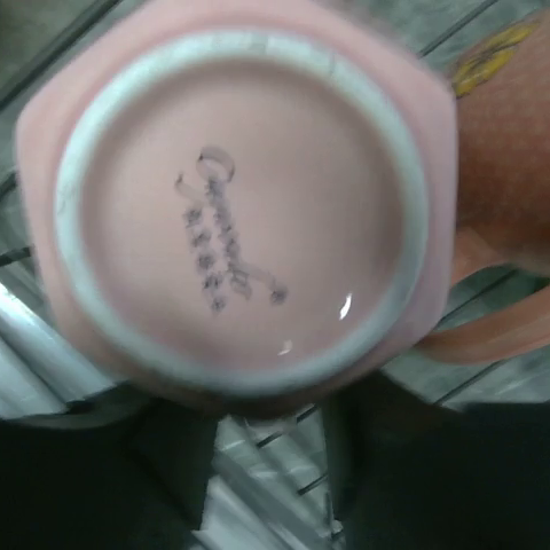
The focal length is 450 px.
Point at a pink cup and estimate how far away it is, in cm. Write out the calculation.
Location: (268, 251)
Opposite edges: (25, 207), (454, 207)
Size in pixels = 454 - 25 = 429 px
Physical size ≈ 6.4 cm
Distance = focal length × physical size / size in pixels = 450 × 6.4 / 429 = 6.7 cm
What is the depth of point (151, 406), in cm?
8.1
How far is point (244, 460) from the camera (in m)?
0.226
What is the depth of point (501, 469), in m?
0.035
